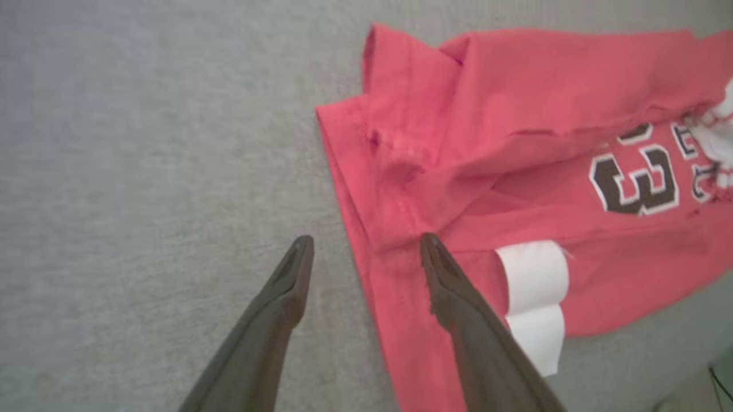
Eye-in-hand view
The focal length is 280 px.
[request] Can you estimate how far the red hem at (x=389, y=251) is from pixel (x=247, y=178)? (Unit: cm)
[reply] Approx. 6.6 cm
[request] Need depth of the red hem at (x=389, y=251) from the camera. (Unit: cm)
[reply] Approx. 11.5 cm
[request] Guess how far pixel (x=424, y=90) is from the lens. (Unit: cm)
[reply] Approx. 12.2 cm
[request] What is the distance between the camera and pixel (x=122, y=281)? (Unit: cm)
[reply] Approx. 9.8 cm
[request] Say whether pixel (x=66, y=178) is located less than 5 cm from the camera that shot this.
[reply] No
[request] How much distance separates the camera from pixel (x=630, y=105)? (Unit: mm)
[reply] Approx. 149 mm
